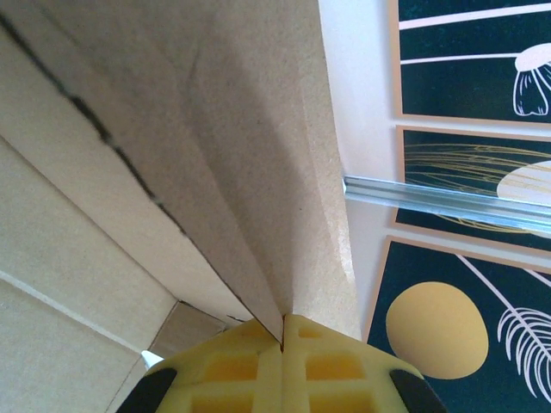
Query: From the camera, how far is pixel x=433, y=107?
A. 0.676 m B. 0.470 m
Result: B
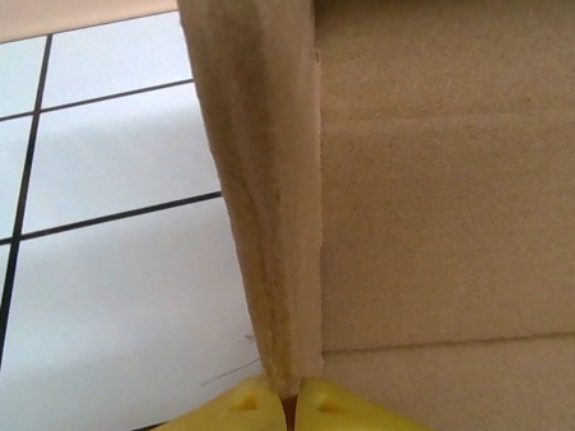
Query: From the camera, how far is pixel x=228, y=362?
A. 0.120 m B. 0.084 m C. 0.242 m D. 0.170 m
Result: D
